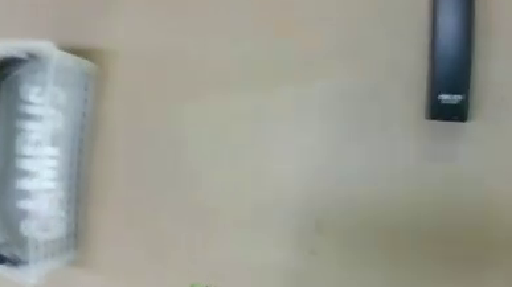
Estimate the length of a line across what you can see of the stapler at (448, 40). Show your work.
Real size ≈ 3.0 cm
Endpoints: (430, 40), (473, 42)
Apparent size = √((473 - 430)² + (42 - 40)²) = 43 px
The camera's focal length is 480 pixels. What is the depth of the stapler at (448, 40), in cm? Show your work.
Distance from the camera = focal length · real size / apparent size = 480 · 3.0 / 43 = 33.5 cm
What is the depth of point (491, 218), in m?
0.356
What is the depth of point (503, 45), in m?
0.350
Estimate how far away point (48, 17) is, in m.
0.443
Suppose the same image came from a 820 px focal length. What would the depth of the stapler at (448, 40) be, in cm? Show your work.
Distance from the camera = focal length · real size / apparent size = 820 · 3.0 / 43 = 57.2 cm
